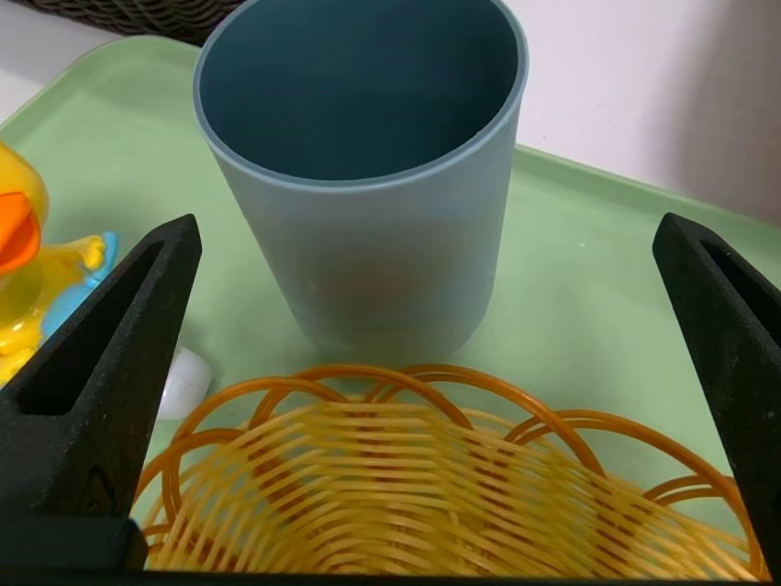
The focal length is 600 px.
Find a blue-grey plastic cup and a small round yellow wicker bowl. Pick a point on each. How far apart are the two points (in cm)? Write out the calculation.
Blue-grey plastic cup: pixel (365, 153), depth ~ 18.7 cm
Small round yellow wicker bowl: pixel (424, 484), depth ~ 15.1 cm
Gap in the image plane ~ 9.2 cm
Depth gap = 18.7 - 15.1 = 3.6 cm
Distance = sqrt(gap in the image plane**2 + depth gap**2) = sqrt(9.2**2 + 3.6**2) = 9.9 cm
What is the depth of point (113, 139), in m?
0.278
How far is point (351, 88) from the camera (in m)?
0.168
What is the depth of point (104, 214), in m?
0.253
